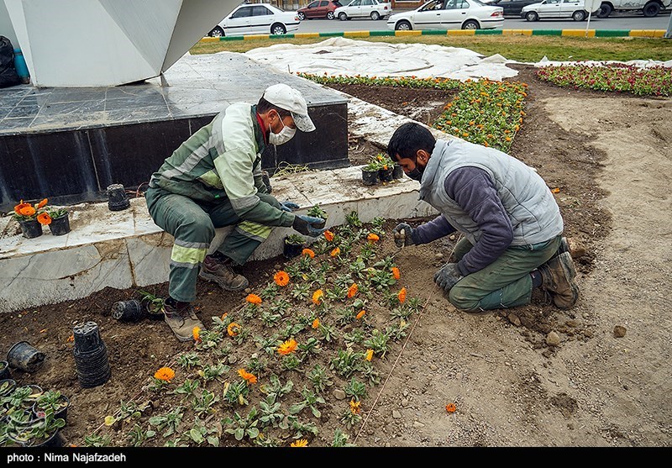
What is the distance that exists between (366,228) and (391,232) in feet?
0.69

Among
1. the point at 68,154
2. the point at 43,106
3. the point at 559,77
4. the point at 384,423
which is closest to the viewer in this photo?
the point at 384,423

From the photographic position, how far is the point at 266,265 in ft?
13.6

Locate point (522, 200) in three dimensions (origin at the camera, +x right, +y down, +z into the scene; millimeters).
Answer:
(1130, -204, 3188)

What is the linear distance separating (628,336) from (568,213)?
5.85ft

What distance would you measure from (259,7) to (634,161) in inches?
751

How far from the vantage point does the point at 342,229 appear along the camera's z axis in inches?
166

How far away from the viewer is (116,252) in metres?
3.69

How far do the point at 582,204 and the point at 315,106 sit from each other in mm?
2690

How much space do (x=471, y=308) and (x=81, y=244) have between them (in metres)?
2.66

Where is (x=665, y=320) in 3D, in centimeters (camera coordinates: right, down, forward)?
(207, 54, 329)

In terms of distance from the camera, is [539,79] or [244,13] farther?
[244,13]

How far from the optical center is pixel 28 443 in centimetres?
237

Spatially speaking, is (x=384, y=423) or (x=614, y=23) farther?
(x=614, y=23)

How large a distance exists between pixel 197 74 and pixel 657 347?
6209mm

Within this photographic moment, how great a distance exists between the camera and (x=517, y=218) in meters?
3.21

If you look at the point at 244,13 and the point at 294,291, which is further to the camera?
the point at 244,13

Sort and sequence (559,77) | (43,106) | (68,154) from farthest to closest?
1. (559,77)
2. (43,106)
3. (68,154)

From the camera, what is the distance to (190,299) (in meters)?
3.35

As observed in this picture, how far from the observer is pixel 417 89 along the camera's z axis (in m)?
9.23

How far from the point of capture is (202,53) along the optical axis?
51.2 ft

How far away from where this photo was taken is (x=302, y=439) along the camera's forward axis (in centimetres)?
248

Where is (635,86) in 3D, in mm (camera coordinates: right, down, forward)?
(4905, -2408, 8594)
